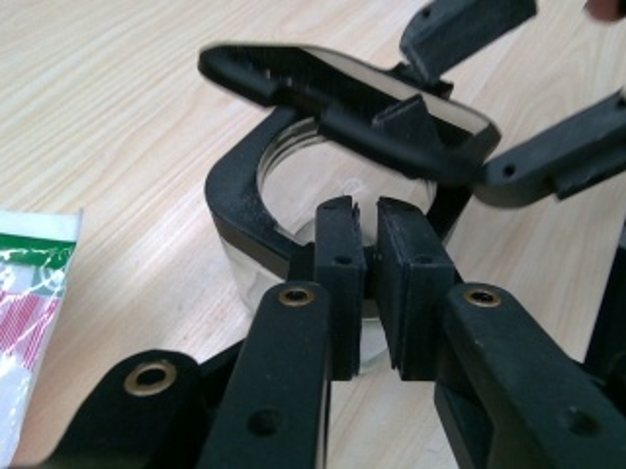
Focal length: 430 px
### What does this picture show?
Black gripper jaws are at a clear container with a black rim and an open lid, standing on a light wood-grain surface with a plastic packet to the left.

### If I'm looking through this camera, how far away is the spot at pixel 110,104? No need to be exact.
28 cm.

### Judging by depth only, is the spot at pixel 26,395 nearer to the viewer than the black collar at 235,206?
No.

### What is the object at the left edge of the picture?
It is a shiny plastic packet with green, white and pink markings.

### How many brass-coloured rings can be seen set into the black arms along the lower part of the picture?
Three

